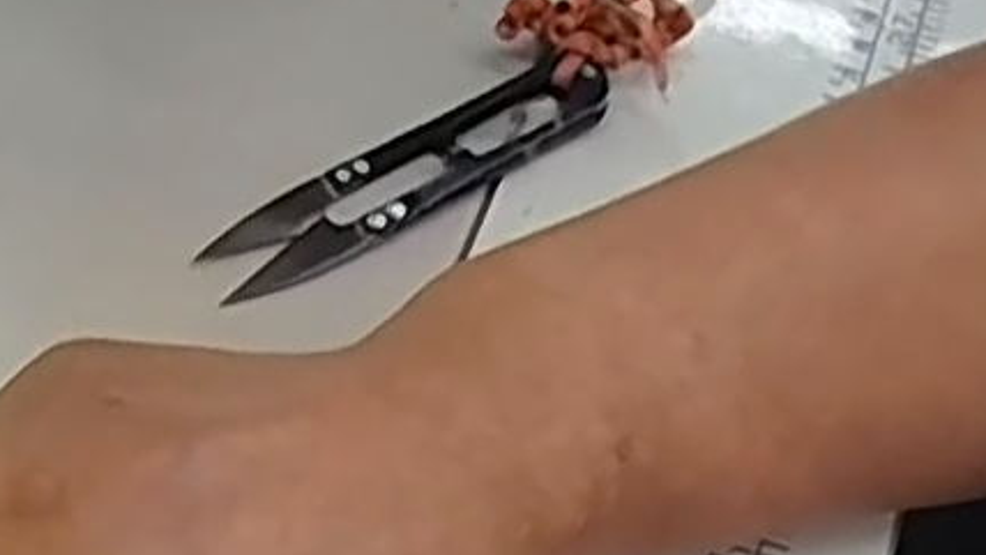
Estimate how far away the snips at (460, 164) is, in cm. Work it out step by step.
Endpoints: (226, 297), (609, 91)
True span ≈ 10.1 cm
Span in pixels = √((609 − 226)² + (297 − 91)²) = 435 px
Focal length ≈ 1470 px
Depth = focal length × true span ÷ span in pixels = 1470 × 10.1 ÷ 435 = 34.1 cm
